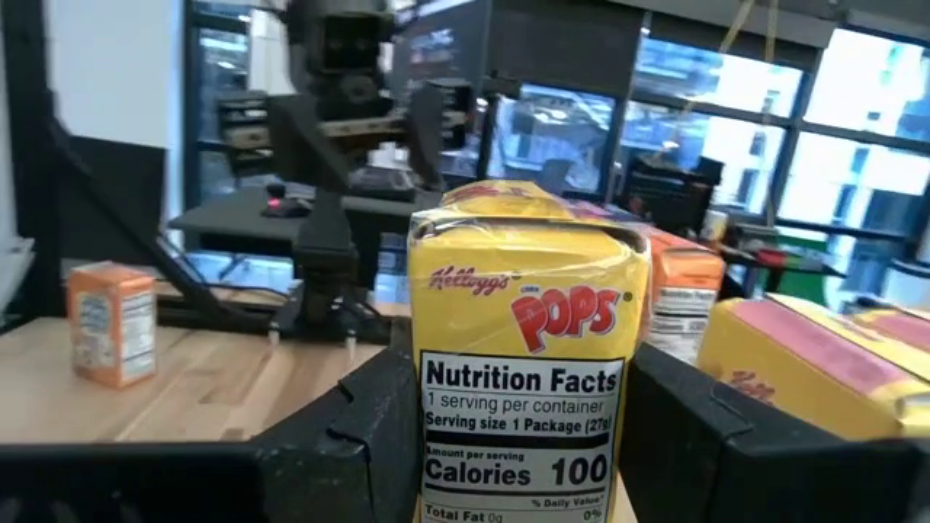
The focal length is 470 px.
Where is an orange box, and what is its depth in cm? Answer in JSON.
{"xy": [111, 291], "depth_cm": 48.0}
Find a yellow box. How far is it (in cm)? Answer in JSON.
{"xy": [531, 270], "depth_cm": 7.9}
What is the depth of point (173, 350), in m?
0.601
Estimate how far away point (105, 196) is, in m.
0.604
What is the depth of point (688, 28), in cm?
357.6
